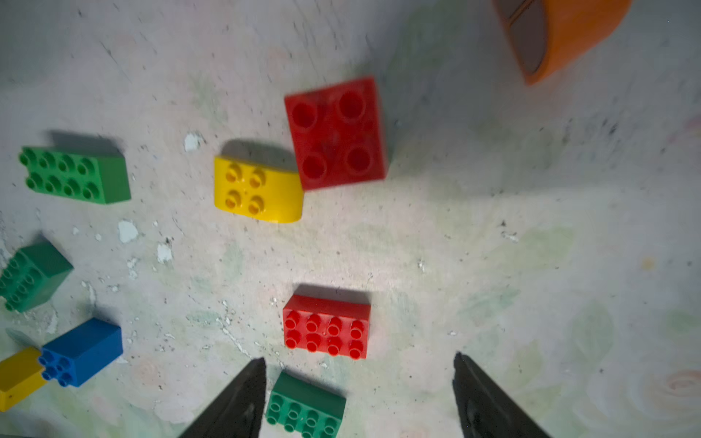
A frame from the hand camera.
which one is more distant the point at (297, 115) or the point at (421, 367)
The point at (421, 367)
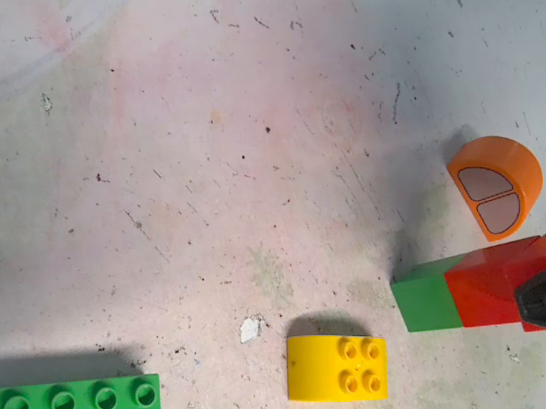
which one is more distant the point at (383, 383) or the point at (374, 278)
The point at (374, 278)
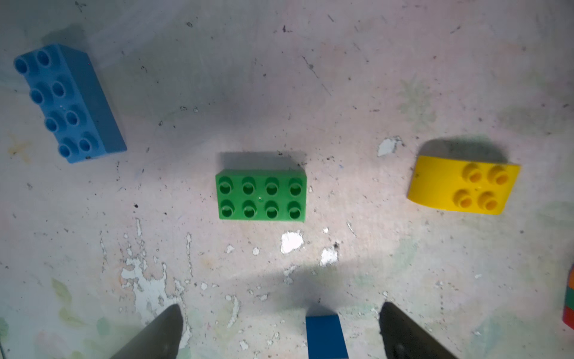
which one is more distant the point at (183, 217) or the point at (444, 160)
The point at (183, 217)
